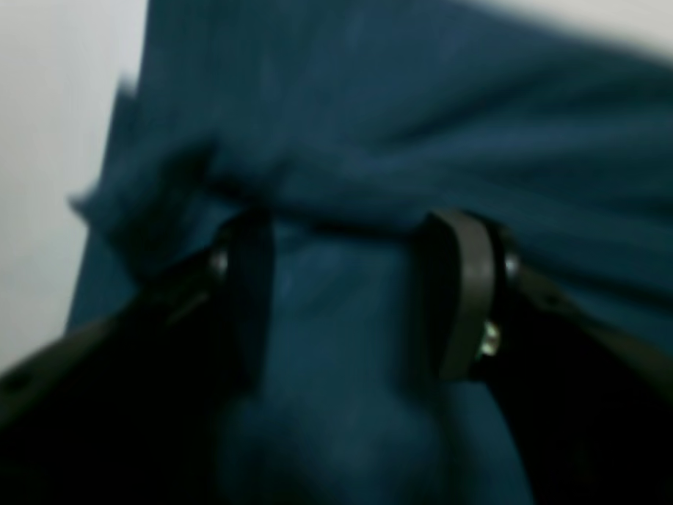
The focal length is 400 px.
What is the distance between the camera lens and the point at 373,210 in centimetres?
11.6

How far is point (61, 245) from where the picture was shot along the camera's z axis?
12.2cm

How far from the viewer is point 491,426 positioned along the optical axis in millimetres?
137

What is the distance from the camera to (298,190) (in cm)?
11.3

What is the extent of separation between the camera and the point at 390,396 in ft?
0.444

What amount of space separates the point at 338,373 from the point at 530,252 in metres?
0.073

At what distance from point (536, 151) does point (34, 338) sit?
16.5 cm

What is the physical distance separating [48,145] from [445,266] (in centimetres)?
11.8

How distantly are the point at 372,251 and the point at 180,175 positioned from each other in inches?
2.31

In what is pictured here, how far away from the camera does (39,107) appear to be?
0.119 metres

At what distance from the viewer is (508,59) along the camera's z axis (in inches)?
4.99

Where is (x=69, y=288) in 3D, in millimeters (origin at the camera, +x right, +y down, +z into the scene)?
(-80, 11, 122)

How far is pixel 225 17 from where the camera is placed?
119 mm

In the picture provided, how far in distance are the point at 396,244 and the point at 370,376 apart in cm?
4.6

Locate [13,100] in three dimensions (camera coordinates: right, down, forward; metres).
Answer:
(-0.093, -0.043, 0.118)

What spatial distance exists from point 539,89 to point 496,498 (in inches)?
5.74

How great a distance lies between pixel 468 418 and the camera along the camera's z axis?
0.137 metres

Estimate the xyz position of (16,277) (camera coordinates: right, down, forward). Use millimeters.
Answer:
(-94, 8, 121)
